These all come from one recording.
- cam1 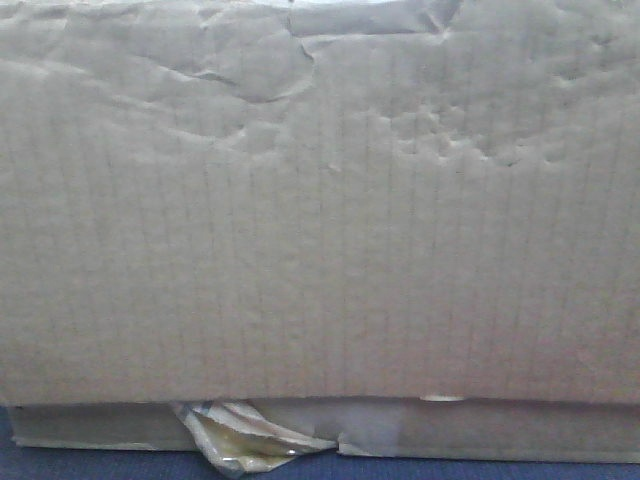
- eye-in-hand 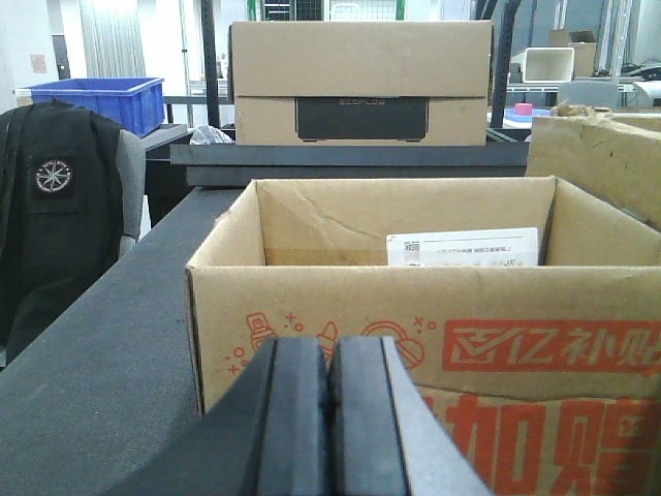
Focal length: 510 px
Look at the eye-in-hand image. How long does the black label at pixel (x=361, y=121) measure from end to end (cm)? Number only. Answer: 25.0
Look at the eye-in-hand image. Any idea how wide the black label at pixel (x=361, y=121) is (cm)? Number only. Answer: 7.6
